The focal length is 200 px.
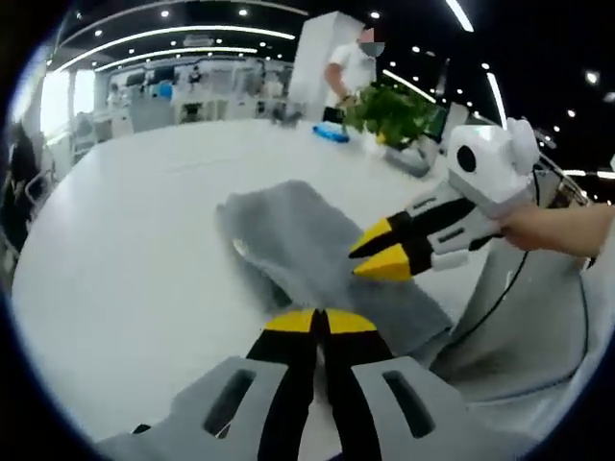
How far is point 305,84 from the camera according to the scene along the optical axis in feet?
8.157

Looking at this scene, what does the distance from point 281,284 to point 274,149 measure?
0.512m

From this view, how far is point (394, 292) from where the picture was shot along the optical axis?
21.0 centimetres

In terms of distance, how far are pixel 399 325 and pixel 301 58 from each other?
3.481m

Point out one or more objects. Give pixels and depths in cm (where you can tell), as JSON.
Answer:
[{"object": "small white label", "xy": [241, 248], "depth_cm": 24.0}, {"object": "white table", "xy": [125, 240]}, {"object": "green plant", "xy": [389, 110], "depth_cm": 60.8}, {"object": "grey folded towel", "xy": [298, 231], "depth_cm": 27.9}, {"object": "cable", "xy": [509, 288]}]

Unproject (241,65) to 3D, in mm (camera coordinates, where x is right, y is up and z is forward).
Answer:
(-1839, 3935, 3714)

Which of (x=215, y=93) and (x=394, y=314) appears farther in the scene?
(x=215, y=93)

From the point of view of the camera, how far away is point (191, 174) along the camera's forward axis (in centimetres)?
40.0

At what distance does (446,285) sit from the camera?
25.7 centimetres

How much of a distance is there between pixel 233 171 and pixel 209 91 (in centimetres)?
281.8

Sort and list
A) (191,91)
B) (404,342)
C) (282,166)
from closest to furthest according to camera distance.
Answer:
(404,342)
(282,166)
(191,91)

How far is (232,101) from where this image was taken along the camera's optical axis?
2153 millimetres

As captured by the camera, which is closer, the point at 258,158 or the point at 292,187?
the point at 292,187

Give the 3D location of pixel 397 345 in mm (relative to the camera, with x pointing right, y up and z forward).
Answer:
(79, -118, 161)

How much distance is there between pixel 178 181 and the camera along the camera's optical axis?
369mm

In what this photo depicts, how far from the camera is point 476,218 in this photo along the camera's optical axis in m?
0.132

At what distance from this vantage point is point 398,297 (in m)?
0.205

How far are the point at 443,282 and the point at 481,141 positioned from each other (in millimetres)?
232
